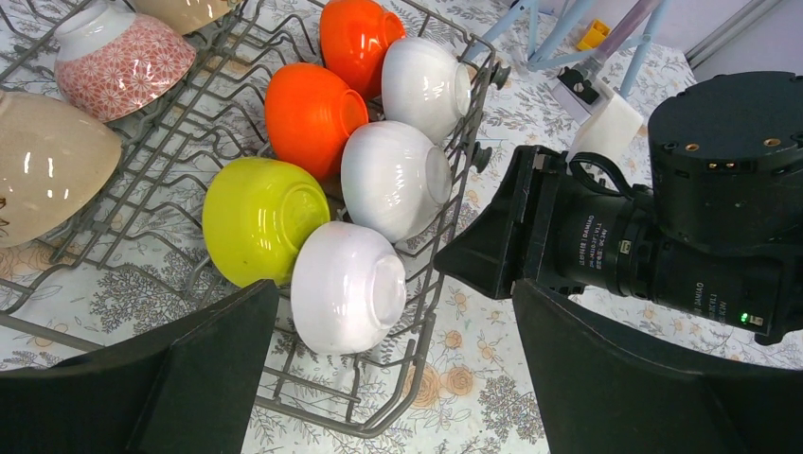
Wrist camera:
In gripper-forward terms, how far away is the orange bowl at (316, 111) from the tips? Tell me briefly.
Answer: 22.1 centimetres ahead.
Is the beige bowl at (60, 147) leftward or rightward of the gripper? Tell me briefly.
Answer: I'm going with left.
Say how far the tool tip is from the white bowl at (347, 288). Tell me briefly.
Answer: Roughly 14.2 centimetres.
